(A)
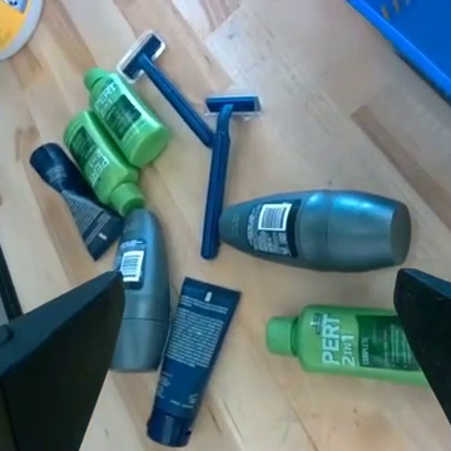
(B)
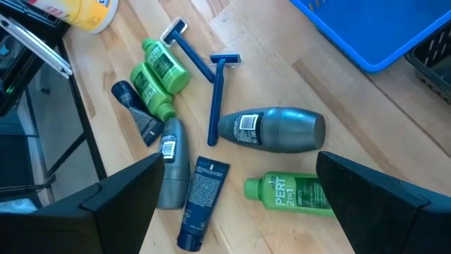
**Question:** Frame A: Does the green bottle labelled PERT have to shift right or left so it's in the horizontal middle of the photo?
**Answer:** right

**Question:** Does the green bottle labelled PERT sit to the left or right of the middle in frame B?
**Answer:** left

